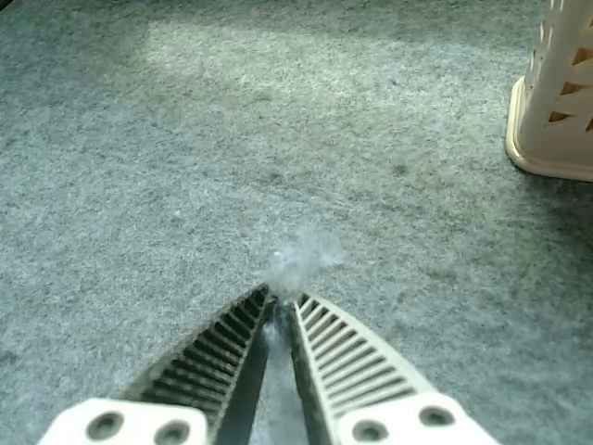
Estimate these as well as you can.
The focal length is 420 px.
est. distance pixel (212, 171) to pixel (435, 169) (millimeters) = 126
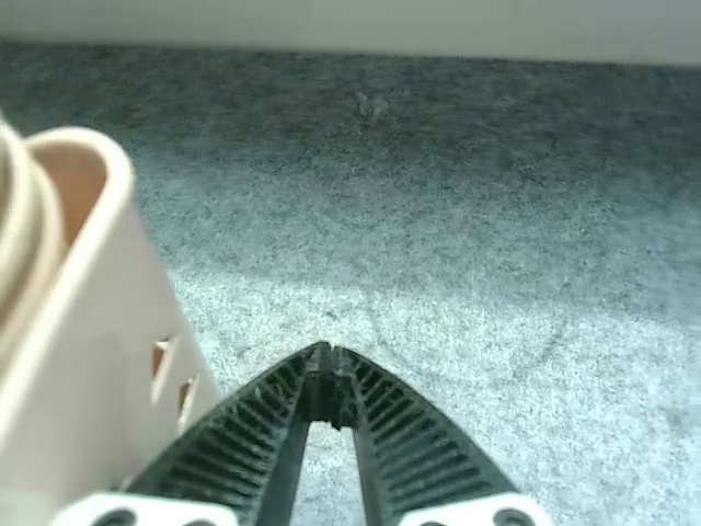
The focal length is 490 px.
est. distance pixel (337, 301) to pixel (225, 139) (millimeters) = 134
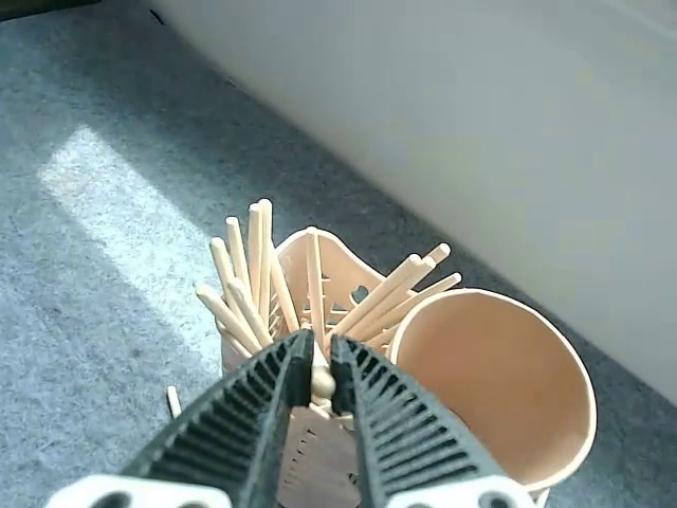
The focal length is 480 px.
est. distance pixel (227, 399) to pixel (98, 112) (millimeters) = 470
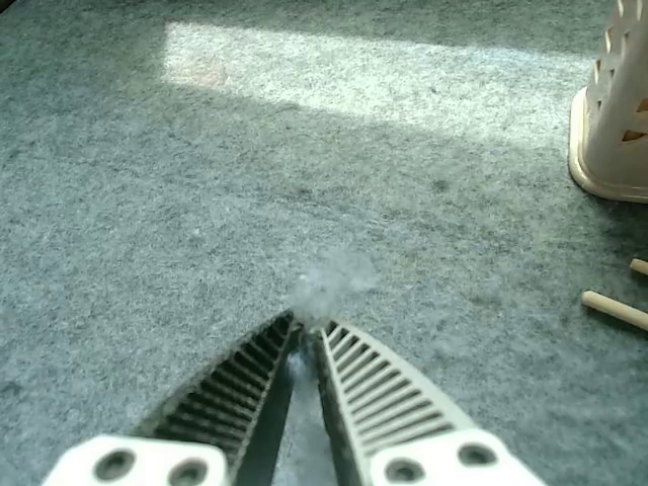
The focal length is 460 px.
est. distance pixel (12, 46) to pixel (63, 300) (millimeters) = 273
